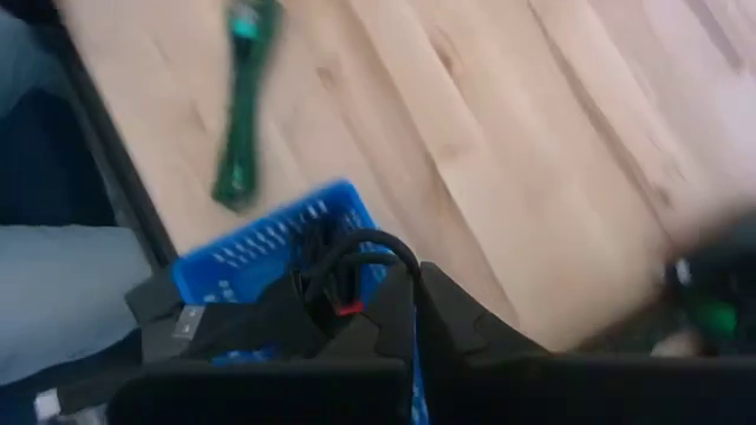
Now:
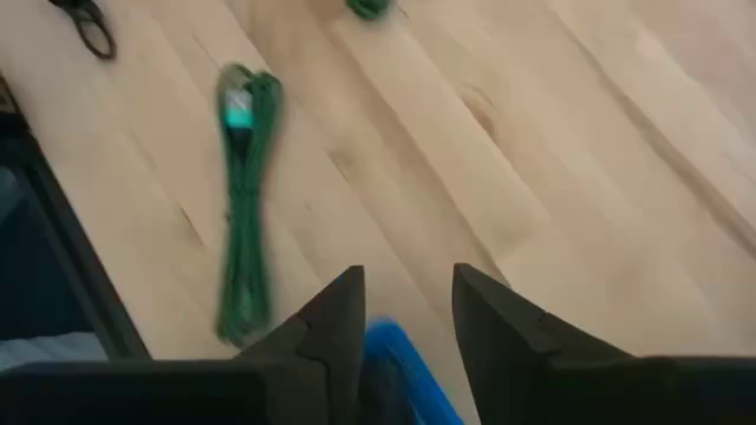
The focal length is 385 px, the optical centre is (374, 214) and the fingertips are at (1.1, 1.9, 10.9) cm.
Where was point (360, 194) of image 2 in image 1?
[339, 106]
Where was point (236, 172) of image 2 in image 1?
[238, 74]
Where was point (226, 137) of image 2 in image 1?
[232, 44]
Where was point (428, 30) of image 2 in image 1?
out of view
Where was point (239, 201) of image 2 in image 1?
[239, 99]
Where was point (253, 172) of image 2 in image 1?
[252, 76]
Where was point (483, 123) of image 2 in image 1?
[444, 61]
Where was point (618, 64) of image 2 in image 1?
[556, 20]
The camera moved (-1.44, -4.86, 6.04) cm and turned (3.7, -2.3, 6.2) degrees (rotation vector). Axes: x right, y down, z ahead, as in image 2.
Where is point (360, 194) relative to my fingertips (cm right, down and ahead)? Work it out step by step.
In image 1: (339, 106)
Lens distortion: small
With the camera's turn undone = (339, 106) rotated by (-3.7, 2.3, -6.2) degrees = (345, 136)
Shift in y = 136 − 194 = -58 px
Pixels from centre = 136 − 214 = -78 px
Depth = (focal length × move down − pixels from centre × move ahead) ÷ shift = (385 × (-4.86) − (-78) × 6.04) ÷ (-58) = (-1871.1 − (-471.12)) ÷ (-58) = -1399.98 ÷ (-58) = 24.1 cm
Right of the camera = (x − centre x) × depth ÷ focal length = (360 − 374) × 24.1 ÷ 385 = -0.9 cm
Down from the camera = (y − centre y) × depth ÷ focal length = (194 − 214) × 24.1 ÷ 385 = -1.3 cm
From the fingertips = (right, down, depth) − fingertips = (-0.9, -1.3, 24.1) − (1.1, 1.9, 10.9) = (-2.0, -3.2, 13.2) cm
Between the fingers? no
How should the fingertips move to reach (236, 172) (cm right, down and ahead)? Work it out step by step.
In image 1: (238, 74)
Lens distortion: small
With the camera's turn undone = (238, 74) rotated by (-3.7, 2.3, -6.2) degrees = (245, 117)
Shift in y = 117 − 172 = -55 px
Pixels from centre = 117 − 214 = -97 px
Depth = (focal length × move down − pixels from centre × move ahead) ÷ shift = (385 × (-4.86) − (-97) × 6.04) ÷ (-55) = (-1871.1 − (-585.88)) ÷ (-55) = -1285.22 ÷ (-55) = 23.4 cm
Right of the camera = (x − centre x) × depth ÷ focal length = (236 − 374) × 23.4 ÷ 385 = -8.4 cm
Down from the camera = (y − centre y) × depth ÷ focal length = (172 − 214) × 23.4 ÷ 385 = -2.6 cm
From the fingertips = (right, down, depth) − fingertips = (-8.4, -2.6, 23.4) − (1.1, 1.9, 10.9) = (-9.5, -4.5, 12.5) cm
Between the fingers? no
